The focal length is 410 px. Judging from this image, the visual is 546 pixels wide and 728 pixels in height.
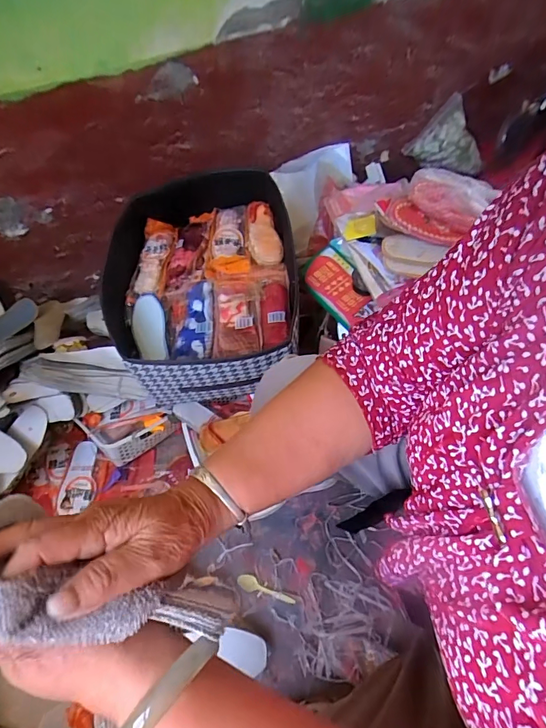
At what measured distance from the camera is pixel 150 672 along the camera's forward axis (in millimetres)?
236

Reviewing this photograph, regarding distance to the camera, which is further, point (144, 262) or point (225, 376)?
point (144, 262)

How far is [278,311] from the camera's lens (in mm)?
746

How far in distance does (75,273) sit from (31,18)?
55.9cm

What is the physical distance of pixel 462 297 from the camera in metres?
0.262

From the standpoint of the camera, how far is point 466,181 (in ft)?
2.087

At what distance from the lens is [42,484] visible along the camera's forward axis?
2.879 feet

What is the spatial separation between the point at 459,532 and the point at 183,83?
1.056 meters

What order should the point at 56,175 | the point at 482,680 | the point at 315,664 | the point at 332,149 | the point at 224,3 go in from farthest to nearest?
the point at 332,149 > the point at 56,175 > the point at 224,3 > the point at 315,664 > the point at 482,680

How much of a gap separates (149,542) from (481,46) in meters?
1.512

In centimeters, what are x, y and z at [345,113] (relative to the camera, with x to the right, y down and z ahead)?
(20.0, -68.8, 112.3)

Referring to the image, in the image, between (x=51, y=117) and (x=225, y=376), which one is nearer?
(x=225, y=376)

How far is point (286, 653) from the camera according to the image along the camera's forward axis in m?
0.688

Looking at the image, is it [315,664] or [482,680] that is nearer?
[482,680]

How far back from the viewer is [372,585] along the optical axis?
73.5 cm

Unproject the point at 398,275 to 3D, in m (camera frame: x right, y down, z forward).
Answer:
(0.202, -0.142, 0.658)

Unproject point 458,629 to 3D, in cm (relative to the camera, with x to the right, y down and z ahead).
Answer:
(11.7, 16.7, 25.8)

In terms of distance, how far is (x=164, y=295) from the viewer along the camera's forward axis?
32.54 inches

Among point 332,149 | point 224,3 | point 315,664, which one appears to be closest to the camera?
point 315,664

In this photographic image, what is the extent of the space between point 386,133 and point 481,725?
1.358m

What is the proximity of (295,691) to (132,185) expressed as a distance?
1123 mm

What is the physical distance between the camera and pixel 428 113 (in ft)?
4.046

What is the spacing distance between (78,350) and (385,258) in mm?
663
